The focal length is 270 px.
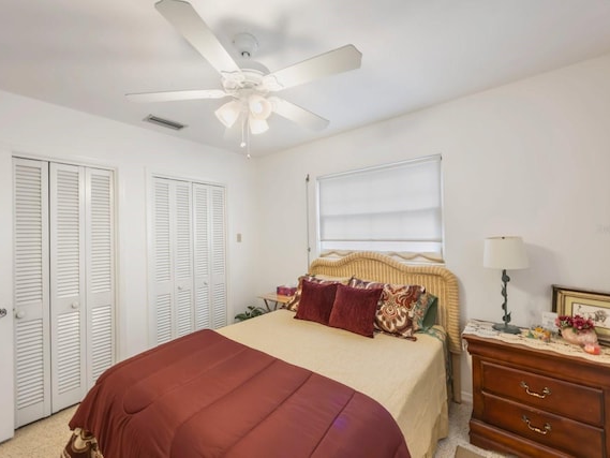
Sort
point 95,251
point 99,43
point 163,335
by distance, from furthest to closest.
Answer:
point 163,335 → point 95,251 → point 99,43

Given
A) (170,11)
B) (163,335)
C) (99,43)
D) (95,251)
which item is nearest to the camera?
(170,11)

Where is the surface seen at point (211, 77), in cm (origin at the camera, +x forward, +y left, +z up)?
(186, 66, 107)

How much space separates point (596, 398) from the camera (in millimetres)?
1557

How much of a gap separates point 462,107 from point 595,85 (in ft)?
2.51

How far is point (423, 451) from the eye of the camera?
146 centimetres

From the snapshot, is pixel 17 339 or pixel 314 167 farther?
pixel 314 167

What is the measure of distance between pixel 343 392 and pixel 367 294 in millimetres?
981

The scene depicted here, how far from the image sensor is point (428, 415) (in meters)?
1.60

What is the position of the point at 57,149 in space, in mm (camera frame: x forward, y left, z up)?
(2198, 2111, 675)

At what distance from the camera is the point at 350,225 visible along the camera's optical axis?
3.10 metres

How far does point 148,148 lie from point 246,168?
4.36ft

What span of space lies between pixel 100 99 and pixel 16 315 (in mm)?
1839

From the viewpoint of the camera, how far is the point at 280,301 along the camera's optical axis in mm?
3088

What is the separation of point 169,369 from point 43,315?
1514 mm

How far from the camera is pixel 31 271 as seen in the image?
2.10 meters

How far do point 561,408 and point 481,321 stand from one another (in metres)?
0.66

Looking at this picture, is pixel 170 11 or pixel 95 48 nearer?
pixel 170 11

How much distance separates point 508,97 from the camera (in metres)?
2.15

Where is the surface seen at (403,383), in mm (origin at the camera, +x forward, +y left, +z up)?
(1499, -540, -850)

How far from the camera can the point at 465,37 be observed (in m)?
1.59

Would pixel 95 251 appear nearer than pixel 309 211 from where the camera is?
Yes

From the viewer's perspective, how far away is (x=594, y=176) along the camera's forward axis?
6.16 feet
